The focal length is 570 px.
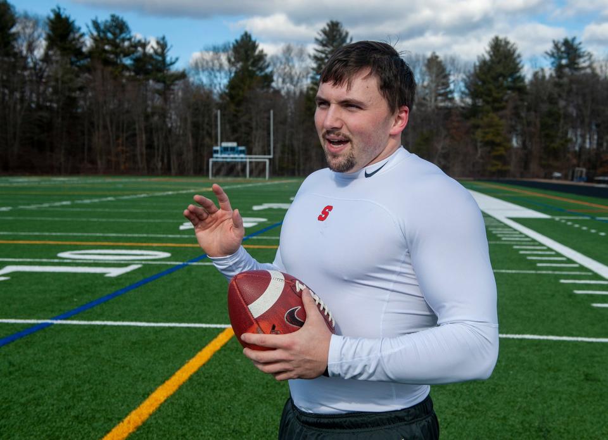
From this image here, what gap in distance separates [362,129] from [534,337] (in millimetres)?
3639

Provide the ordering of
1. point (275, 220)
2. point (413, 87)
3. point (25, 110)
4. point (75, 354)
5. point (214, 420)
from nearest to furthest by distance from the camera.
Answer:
point (413, 87) → point (214, 420) → point (75, 354) → point (275, 220) → point (25, 110)

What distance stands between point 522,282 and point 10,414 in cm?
542

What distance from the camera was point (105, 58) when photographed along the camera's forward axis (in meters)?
56.6

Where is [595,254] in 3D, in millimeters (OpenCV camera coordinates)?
(4362, 513, 8602)

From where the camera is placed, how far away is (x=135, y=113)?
5656 cm

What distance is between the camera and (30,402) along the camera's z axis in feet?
10.8

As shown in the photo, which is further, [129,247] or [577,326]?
[129,247]

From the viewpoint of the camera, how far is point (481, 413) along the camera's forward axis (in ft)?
10.7

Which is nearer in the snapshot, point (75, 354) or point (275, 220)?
point (75, 354)

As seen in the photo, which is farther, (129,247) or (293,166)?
(293,166)

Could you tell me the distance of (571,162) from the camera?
58.4m

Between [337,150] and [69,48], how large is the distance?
59064 mm

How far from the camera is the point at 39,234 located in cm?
1005

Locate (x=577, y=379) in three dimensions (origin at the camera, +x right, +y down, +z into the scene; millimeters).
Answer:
(1770, 1034, 3717)

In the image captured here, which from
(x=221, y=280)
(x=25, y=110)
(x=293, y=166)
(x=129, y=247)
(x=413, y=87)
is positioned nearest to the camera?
(x=413, y=87)

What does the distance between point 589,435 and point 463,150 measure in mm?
60344

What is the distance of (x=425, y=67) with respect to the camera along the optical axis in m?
64.1

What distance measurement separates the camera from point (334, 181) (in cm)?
177

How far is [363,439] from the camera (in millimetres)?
1572

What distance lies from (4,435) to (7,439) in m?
0.06

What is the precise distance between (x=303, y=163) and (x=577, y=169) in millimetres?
26635

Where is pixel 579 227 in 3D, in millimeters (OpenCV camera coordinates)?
(5804, 160, 12078)
